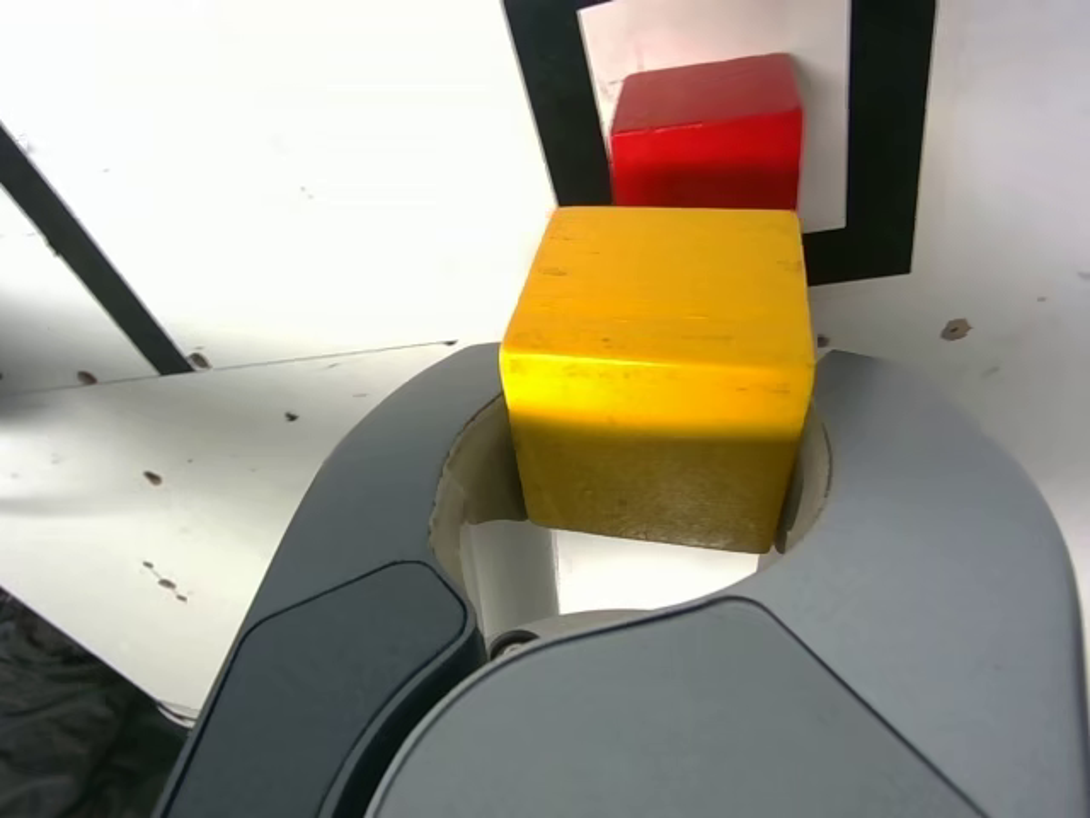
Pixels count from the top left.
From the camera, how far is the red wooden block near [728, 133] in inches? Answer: approximately 5.4 inches
